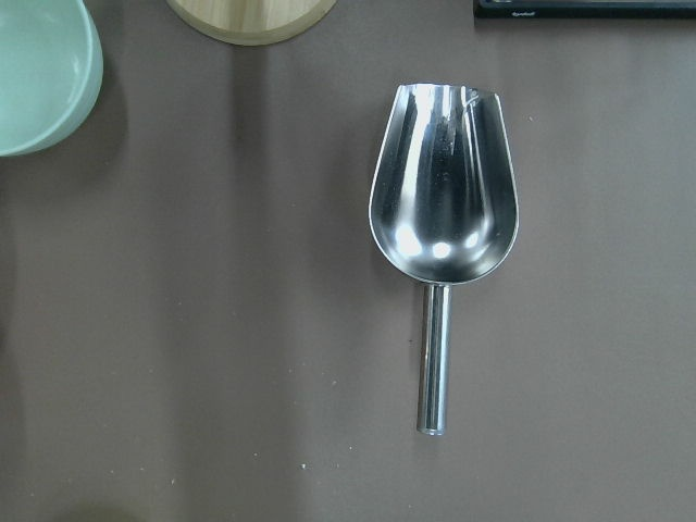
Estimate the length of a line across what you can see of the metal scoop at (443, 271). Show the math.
Real size ≈ 23.4 cm
Edges: (443, 85), (443, 430)
Size in pixels = 430 - 85 = 345 px
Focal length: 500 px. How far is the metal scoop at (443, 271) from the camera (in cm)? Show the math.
Depth = focal length * real size / size in pixels = 500 * 23.4 / 345 = 33.9 cm
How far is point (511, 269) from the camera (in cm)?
36.6
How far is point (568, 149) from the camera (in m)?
0.364
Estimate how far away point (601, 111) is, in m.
0.364
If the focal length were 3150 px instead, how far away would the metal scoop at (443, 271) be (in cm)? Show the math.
Depth = focal length * real size / size in pixels = 3150 * 23.4 / 345 = 213.7 cm
